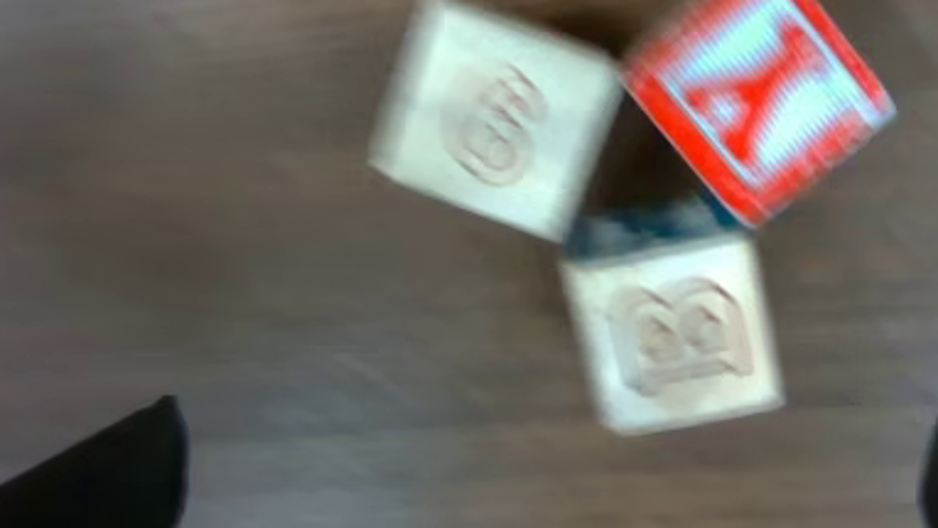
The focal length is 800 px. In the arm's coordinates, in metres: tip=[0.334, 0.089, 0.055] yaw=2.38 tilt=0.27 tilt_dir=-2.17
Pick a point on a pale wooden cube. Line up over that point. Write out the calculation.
Pale wooden cube: pixel (664, 286)
Spot straight below the gripper: (564, 337)
Offset right in the picture ≈ 0.016 m
Offset up in the picture ≈ 0.009 m
Picture right, in the arm's axes = (cos(yaw), sin(yaw)) = (cos(2.38), sin(2.38)) = (-0.724, 0.690)
Picture up, in the arm's axes = (-sin(yaw), cos(yaw)) = (-0.690, -0.724)
Move = offset right × picture right + offset up × picture up = 0.016 × (-0.724, 0.690) + 0.009 × (-0.690, -0.724) = (-0.018, 0.005) m
Target = tip + move = (0.334, 0.089) + (-0.018, 0.005) = (0.316, 0.094) m
Length of the move = √((-0.018)² + 0.005²) = 0.019 m
Lined up to begin with (within 0.02 m)? 0.019 < 0.02, so yes
